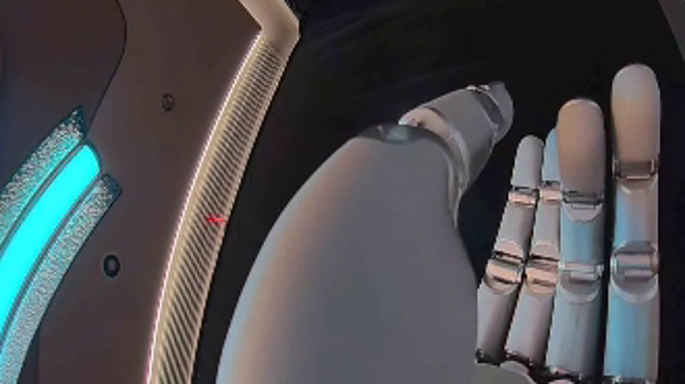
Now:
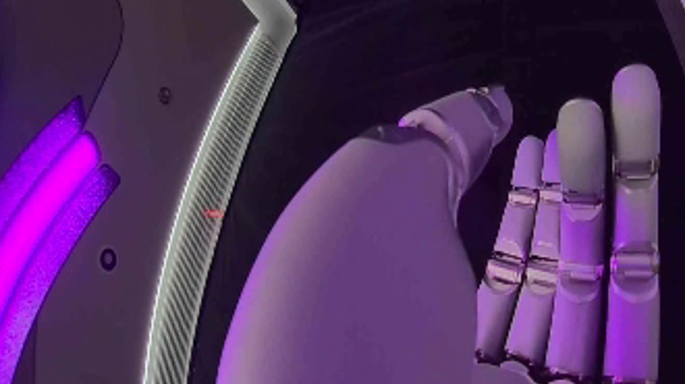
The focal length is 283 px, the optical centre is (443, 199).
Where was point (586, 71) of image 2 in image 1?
[588, 73]
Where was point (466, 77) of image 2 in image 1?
[467, 78]
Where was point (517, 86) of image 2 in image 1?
[519, 88]
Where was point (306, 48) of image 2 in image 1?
[308, 55]
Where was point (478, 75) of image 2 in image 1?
[479, 76]
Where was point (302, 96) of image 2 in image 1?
[305, 102]
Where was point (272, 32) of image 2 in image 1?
[275, 39]
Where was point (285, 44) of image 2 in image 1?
[287, 52]
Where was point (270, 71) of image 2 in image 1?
[274, 77]
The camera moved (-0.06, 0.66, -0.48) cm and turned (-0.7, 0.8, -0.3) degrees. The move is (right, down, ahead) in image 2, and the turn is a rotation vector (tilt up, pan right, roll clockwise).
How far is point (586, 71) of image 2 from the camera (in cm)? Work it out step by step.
Same point in image 1: (588, 73)
Lens distortion: too large to triangulate
Estimated depth ≈ 66.4 cm
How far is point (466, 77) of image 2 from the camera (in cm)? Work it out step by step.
Same point in image 1: (467, 78)
Lens distortion: too large to triangulate
Estimated depth ≈ 82.8 cm
